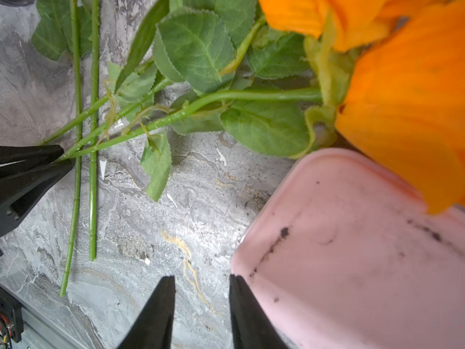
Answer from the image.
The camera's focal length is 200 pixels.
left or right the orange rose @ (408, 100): Right.
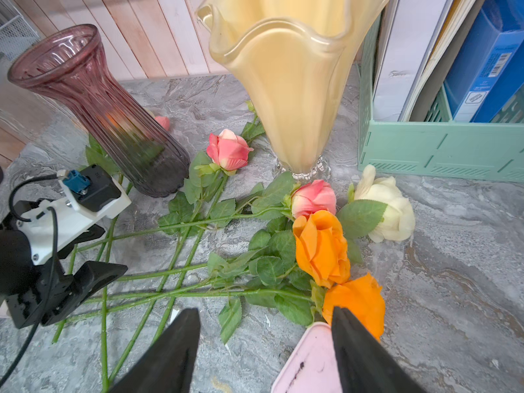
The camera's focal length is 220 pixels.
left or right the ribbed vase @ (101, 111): Left.
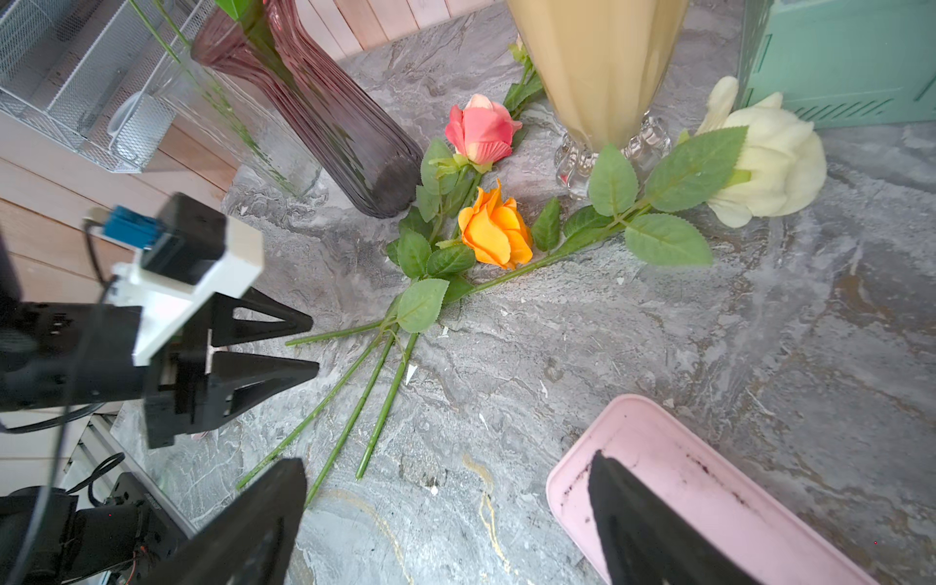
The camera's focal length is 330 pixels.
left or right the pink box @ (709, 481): Right.
